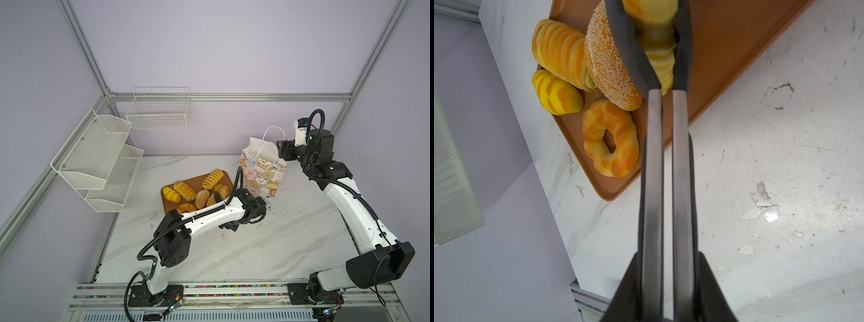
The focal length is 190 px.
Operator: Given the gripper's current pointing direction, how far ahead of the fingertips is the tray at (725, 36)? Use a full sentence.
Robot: Only counting the approach direction, the tray at (725, 36) is forward of the fingertip plane by 13.9 centimeters.
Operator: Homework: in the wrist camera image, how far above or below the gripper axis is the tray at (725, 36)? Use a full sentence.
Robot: The vertical component of the tray at (725, 36)'s offset from the gripper axis, in the wrist image, is 10.3 centimeters up.
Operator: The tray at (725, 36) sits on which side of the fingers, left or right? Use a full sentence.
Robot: To line up with the tray at (725, 36), the gripper must shift right.
